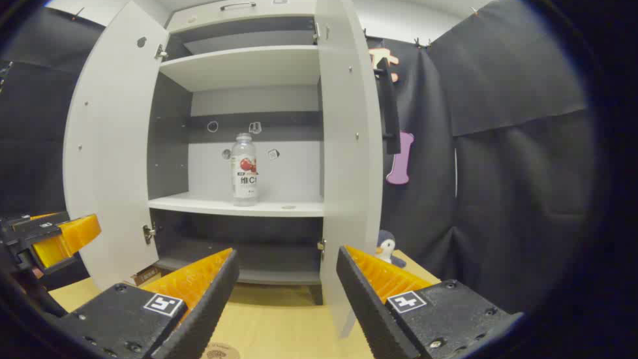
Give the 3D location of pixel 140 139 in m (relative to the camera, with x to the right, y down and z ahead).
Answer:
(-0.451, -0.114, 0.382)

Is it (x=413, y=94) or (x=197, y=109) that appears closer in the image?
(x=197, y=109)

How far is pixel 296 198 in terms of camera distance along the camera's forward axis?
0.762m

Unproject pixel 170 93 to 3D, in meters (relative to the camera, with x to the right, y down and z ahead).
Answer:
(-0.466, -0.316, 0.493)

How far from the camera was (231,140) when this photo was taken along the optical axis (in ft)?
2.349

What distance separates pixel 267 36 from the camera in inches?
20.68

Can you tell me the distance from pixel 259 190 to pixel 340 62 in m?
0.592

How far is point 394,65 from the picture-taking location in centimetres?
97.1

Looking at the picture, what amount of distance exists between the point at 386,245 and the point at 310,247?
28.3 centimetres

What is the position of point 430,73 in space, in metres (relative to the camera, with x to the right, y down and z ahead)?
(0.701, -0.678, 0.960)

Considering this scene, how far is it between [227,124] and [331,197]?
0.543 metres

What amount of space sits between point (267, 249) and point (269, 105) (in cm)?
59.8

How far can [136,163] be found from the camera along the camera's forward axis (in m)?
0.375

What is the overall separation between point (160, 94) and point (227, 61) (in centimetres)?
23.7

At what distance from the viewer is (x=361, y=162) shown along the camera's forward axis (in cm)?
23.5

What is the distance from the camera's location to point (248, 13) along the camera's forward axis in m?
0.393

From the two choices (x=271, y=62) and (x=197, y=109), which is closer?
(x=271, y=62)

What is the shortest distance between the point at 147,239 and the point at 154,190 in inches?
6.67

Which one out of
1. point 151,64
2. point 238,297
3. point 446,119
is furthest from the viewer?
point 446,119

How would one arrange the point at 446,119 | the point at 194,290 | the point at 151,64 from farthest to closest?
1. the point at 446,119
2. the point at 151,64
3. the point at 194,290

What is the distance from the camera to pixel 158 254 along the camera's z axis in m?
0.469

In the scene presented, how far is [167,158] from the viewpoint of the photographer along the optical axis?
54.3 cm
